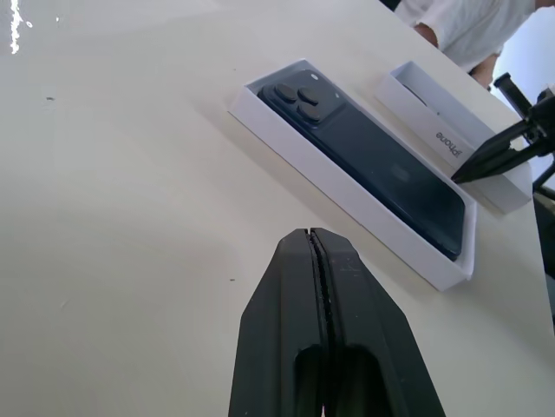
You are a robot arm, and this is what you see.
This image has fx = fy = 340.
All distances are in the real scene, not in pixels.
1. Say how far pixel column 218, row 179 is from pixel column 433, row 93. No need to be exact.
approximately 32 centimetres
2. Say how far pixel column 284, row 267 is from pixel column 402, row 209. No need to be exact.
approximately 14 centimetres
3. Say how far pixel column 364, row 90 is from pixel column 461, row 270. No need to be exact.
approximately 22 centimetres
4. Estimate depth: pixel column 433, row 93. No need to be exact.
approximately 39 centimetres
